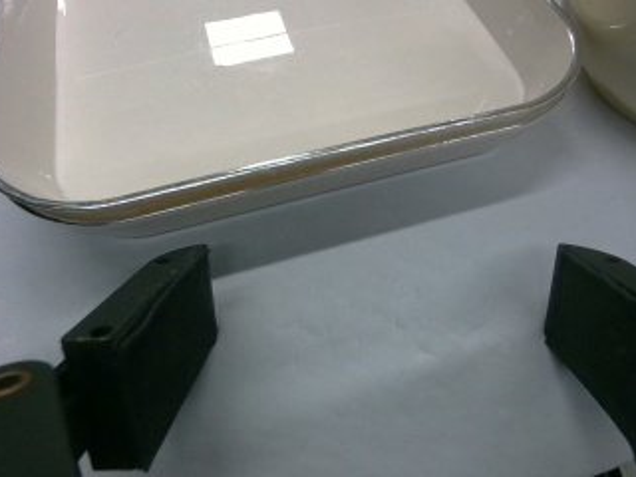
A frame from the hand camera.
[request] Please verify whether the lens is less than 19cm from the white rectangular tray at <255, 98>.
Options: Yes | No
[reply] Yes
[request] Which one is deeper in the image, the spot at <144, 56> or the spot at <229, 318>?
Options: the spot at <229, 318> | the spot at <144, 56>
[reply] the spot at <144, 56>
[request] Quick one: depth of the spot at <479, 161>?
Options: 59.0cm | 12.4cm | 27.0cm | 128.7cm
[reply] 12.4cm
